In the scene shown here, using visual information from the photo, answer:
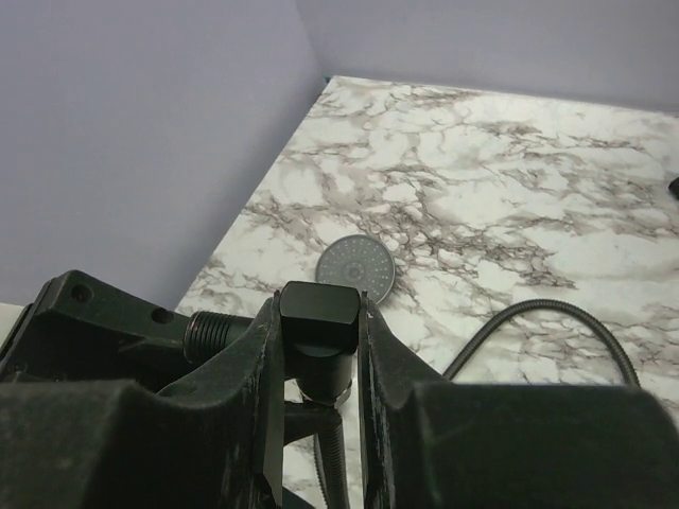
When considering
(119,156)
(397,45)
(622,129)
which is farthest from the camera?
(397,45)

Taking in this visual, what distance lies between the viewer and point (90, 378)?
171 millimetres

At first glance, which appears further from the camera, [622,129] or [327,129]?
[327,129]

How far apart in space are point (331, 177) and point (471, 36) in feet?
1.072

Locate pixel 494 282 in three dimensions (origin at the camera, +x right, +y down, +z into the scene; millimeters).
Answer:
(207, 35, 564)

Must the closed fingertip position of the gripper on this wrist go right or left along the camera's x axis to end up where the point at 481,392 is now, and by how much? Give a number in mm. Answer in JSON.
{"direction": "right", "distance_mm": 17}

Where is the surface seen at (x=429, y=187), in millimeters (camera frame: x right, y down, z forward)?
(140, -112, 672)

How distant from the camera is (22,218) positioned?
1.599ft

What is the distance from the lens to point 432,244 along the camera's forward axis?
61.9cm

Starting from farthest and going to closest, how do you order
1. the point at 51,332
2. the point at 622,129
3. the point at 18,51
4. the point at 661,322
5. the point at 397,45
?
1. the point at 397,45
2. the point at 622,129
3. the point at 661,322
4. the point at 18,51
5. the point at 51,332

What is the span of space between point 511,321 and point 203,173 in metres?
0.533

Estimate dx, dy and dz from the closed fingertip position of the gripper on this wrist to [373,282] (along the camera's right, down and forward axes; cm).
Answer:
(5.0, 1.6, 43.3)

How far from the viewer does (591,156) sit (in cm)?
62.0

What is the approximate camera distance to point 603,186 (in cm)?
59.0

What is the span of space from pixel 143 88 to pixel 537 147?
59.1cm

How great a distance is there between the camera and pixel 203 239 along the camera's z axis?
74.1cm

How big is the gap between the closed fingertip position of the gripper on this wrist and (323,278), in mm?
456

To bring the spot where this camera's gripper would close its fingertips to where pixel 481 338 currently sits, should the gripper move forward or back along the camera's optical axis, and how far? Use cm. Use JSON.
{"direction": "forward", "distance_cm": 37.8}

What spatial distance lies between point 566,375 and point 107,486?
1.783 ft

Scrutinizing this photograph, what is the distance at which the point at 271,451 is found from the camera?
0.094 metres

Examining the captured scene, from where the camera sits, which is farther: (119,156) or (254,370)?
(119,156)

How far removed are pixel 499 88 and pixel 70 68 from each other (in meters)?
0.654

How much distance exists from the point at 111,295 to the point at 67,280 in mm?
18

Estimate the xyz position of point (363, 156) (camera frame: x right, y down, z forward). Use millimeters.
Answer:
(37, -179, 744)

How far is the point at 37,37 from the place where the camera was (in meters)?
0.451

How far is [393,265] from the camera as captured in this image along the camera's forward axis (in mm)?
583

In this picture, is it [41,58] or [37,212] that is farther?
[37,212]
